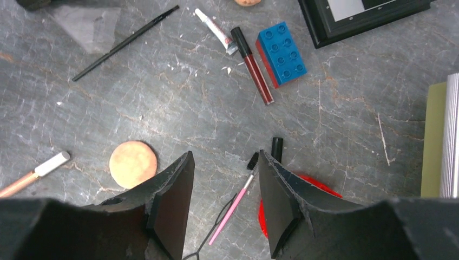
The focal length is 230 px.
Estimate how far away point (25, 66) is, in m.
0.298
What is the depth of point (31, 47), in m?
0.297
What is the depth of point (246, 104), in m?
0.300
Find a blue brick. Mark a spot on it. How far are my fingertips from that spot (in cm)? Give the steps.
Where the fingertips would meet: at (225, 157), depth: about 15.0 cm
Blue brick: at (276, 44), depth: about 25.8 cm
Forward = object depth - fingertip depth = 25.8 - 15.0 = 10.8 cm
Right of the fingertips: about 5.5 cm
Down from the fingertips: about -11.2 cm
Distance = sqrt(forward^2 + right^2 + down^2) = sqrt(10.8^2 + 5.5^2 + (-11.2)^2) = 16.5 cm
